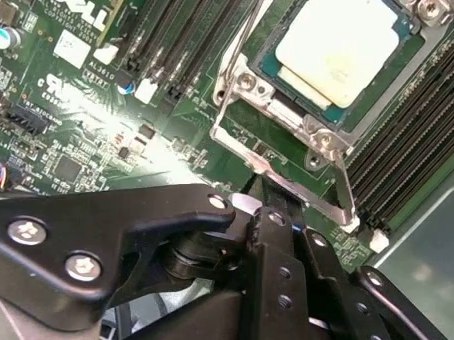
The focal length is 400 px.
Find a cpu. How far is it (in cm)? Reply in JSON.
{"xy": [342, 39], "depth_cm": 17.0}
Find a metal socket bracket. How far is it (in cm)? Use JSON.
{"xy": [292, 119], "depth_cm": 18.7}
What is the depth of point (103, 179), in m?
0.204
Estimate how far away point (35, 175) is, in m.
0.202
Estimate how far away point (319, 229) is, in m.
0.219
